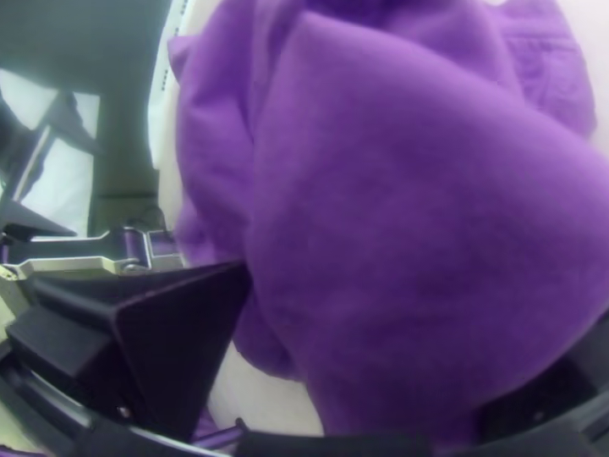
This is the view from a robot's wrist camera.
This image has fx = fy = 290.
[request] Is the spot at <269, 305> further away from the camera than the spot at <294, 416>? True or false?
[reply] False
[request] What's the camera depth reading for the spot at <297, 389>? In cm, please.
[reply] About 20.9 cm
[request] Where along the depth axis is the spot at <139, 331>, counting from the camera? In cm, please.
[reply] About 5.6 cm
[request] Work out how far the spot at <260, 372> is from the camera's viewpoint. In cm, please.
[reply] About 26.8 cm
[request] How much distance separates the camera from the spot at <212, 288>? In cm, please.
[reply] About 8.4 cm
[request] Tell me if the spot at <189, 371> is beyond 3.7 cm from the camera. True or false?
[reply] True
